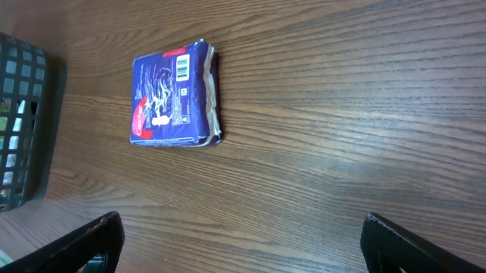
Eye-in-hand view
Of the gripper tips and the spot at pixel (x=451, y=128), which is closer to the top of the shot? The spot at pixel (x=451, y=128) is closer to the top edge than the gripper tips.
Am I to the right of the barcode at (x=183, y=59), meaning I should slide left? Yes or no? Yes
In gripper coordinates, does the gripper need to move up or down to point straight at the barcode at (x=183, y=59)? Go up.
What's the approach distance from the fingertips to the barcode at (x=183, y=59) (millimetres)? Looks like 243 millimetres.
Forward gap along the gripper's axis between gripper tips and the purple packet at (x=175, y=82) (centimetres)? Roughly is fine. Estimated 23 centimetres.
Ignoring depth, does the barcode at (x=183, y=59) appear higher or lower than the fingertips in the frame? The barcode at (x=183, y=59) is higher in the frame.
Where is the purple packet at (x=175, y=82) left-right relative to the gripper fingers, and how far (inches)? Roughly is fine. 3 inches to the left, roughly.
